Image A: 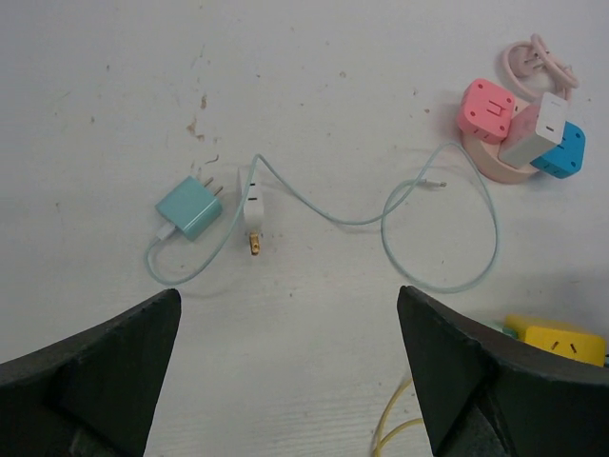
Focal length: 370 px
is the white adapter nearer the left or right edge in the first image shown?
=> right
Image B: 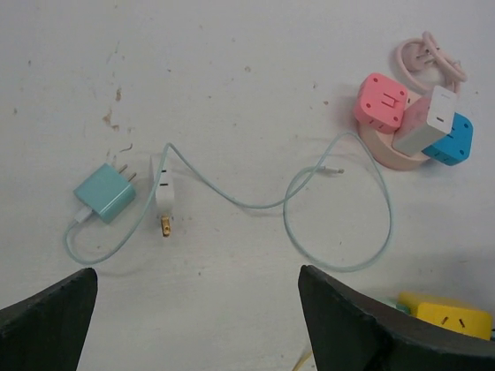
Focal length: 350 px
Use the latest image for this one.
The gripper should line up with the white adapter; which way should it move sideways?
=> right
